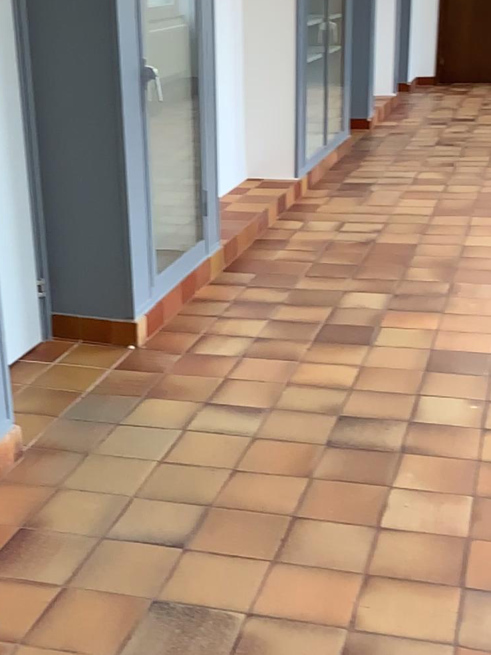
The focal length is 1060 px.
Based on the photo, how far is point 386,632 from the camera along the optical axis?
2526 millimetres

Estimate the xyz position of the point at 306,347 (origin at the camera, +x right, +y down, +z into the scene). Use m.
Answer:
(0.25, 0.08, 4.39)

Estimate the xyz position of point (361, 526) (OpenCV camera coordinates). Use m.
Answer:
(0.33, 0.57, 3.01)

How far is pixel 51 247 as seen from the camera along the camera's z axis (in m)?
4.45

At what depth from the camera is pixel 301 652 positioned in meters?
2.46

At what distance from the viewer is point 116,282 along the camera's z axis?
14.5 ft

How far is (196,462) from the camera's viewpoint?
341cm

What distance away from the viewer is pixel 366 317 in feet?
15.5

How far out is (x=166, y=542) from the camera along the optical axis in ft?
9.62

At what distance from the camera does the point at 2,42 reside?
414cm

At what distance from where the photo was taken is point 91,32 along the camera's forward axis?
13.6 ft

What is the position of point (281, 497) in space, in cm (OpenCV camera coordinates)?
(11, 51, 319)
